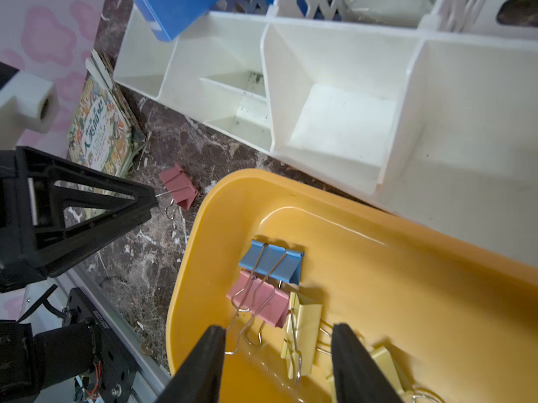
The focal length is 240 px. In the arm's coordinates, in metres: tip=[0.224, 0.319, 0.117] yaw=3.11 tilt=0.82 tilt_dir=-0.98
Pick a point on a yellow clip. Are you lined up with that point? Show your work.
Yellow clip: pixel (305, 321)
Going straight down, the gripper lands at: (349, 296)
Offset right in the image ≈ -0.027 m
Offset up in the image ≈ -0.017 m
Image right, in the arm's axes = (cos(yaw), sin(yaw)) = (cos(3.11), sin(3.11)) = (-1.000, 0.032)
Image up, in the arm's axes = (-sin(yaw), cos(yaw)) = (-0.032, -1.000)
Move = offset right * image right + offset up * image up = -0.027 * (-1.000, 0.032) + (-0.017) * (-0.032, -1.000) = (0.028, 0.016) m
New position = tip + move = (0.224, 0.319) + (0.028, 0.016) = (0.252, 0.335) m
Distance to move = sqrt(0.028^2 + 0.016^2) = 0.032 m
Lined up (within 0.02 m)? 0.032 >= 0.02, so no
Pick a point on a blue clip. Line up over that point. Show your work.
Blue clip: pixel (273, 263)
Going straight down, the gripper lands at: (349, 296)
Offset right in the image ≈ -0.056 m
Offset up in the image ≈ 0.021 m
Image right, in the arm's axes = (cos(yaw), sin(yaw)) = (cos(3.11), sin(3.11)) = (-1.000, 0.032)
Image up, in the arm's axes = (-sin(yaw), cos(yaw)) = (-0.032, -1.000)
Move = offset right * image right + offset up * image up = -0.056 * (-1.000, 0.032) + 0.021 * (-0.032, -1.000) = (0.055, -0.023) m
New position = tip + move = (0.224, 0.319) + (0.055, -0.023) = (0.279, 0.296) m
Distance to move = sqrt(0.055^2 + (-0.023)^2) = 0.060 m
Already lined up (within 0.02 m)? 0.060 >= 0.02, so no
